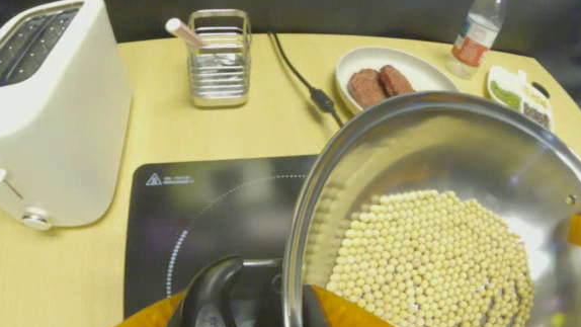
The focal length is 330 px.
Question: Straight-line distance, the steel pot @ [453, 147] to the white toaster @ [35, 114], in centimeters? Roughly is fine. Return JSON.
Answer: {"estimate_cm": 30}

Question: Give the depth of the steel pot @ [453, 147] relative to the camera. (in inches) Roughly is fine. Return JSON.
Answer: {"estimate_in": 9}

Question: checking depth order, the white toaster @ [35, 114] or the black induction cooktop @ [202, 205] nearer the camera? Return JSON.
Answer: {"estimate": "white toaster"}

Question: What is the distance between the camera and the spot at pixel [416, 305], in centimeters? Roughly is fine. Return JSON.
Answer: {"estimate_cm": 19}

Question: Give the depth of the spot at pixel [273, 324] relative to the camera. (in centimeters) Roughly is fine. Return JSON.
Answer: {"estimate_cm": 19}

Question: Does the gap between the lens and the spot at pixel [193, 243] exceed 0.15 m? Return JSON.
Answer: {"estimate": true}

